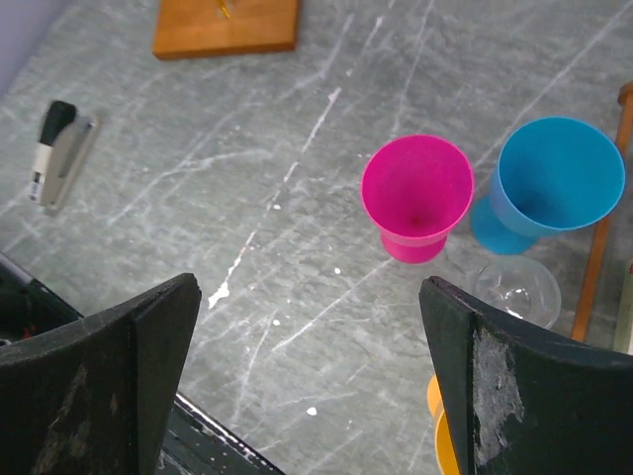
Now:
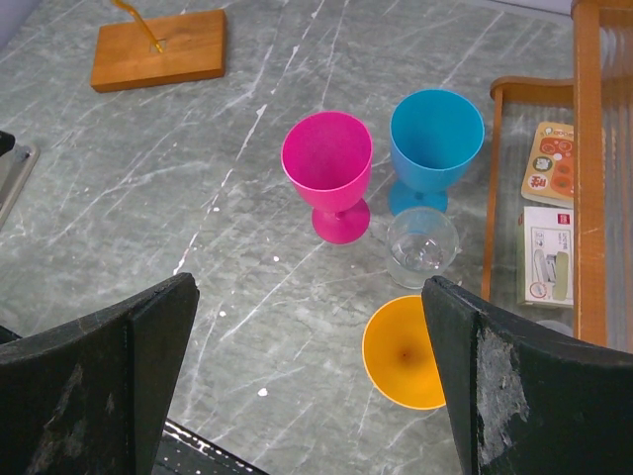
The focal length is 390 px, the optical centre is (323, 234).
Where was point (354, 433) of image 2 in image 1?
[403, 471]
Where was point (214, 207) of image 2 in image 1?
[274, 204]
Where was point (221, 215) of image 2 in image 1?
[281, 214]
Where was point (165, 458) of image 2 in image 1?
[211, 458]
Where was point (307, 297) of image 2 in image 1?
[367, 318]
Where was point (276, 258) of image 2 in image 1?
[337, 270]
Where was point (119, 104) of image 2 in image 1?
[180, 75]
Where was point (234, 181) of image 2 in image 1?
[298, 177]
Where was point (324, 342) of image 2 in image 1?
[381, 370]
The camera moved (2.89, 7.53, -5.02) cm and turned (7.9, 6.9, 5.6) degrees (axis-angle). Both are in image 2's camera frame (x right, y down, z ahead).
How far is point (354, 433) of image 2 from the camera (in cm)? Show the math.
Same point in image 1: (403, 471)
Lens distortion: small
Corrected for the turn = (403, 471) rotated by (-7.9, -6.9, -5.6) degrees = (388, 538)
Shift in y = 538 − 433 = 105 px
Pixels from centre = 538 − 234 = 304 px
Depth = (focal length × move down − pixels from centre × move ahead) / shift = (390 × 7.53 − 304 × (-5.02)) / 105 = (2936.7 − (-1526.08)) / 105 = 4462.78 / 105 = 42.5 cm
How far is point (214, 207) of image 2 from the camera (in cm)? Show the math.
Same point in image 1: (274, 204)
Lens distortion: small
Corrected for the turn = (274, 204) rotated by (-7.9, -6.9, -5.6) degrees = (225, 265)
Shift in y = 265 − 207 = 58 px
Pixels from centre = 265 − 234 = 31 px
Depth = (focal length × move down − pixels from centre × move ahead) / shift = (390 × 7.53 − 31 × (-5.02)) / 58 = (2936.7 − (-155.62)) / 58 = 3092.32 / 58 = 53.3 cm
